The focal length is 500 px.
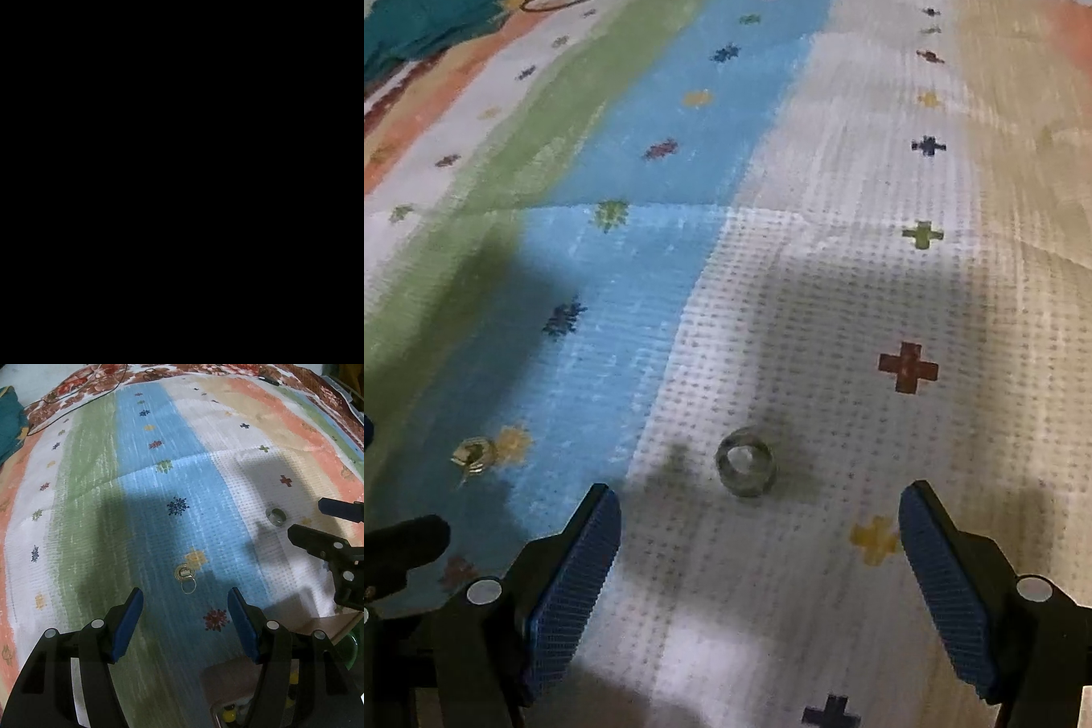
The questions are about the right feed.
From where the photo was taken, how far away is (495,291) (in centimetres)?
22.5

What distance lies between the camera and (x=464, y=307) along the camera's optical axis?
0.735 ft

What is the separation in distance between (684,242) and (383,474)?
0.175 meters

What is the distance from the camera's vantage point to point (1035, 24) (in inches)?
10.79

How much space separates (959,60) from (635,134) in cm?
21.3

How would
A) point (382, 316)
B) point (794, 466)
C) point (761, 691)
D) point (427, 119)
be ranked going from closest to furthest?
1. point (761, 691)
2. point (794, 466)
3. point (382, 316)
4. point (427, 119)

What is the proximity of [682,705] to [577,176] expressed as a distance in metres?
0.255

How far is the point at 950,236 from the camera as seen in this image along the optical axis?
17.8cm

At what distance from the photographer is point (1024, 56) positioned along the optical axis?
0.817 ft

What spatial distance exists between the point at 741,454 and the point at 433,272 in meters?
0.211

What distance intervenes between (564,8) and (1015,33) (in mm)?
475

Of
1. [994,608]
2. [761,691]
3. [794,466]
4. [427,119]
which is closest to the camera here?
[994,608]

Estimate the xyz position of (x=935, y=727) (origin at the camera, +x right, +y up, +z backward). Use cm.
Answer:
(5.6, -10.3, -10.2)

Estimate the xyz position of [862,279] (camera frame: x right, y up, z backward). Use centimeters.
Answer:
(5.0, 3.2, -17.8)

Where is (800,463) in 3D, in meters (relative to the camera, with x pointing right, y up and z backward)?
(0.022, -0.031, -0.151)

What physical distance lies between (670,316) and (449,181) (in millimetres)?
229

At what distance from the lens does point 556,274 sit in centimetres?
21.9

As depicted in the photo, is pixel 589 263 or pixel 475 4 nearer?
pixel 589 263

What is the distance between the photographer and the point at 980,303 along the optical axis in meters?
0.161

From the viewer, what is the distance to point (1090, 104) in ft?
0.701

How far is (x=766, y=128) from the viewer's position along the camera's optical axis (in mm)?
240

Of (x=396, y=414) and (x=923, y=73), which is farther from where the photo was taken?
(x=923, y=73)

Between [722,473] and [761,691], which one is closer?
[761,691]
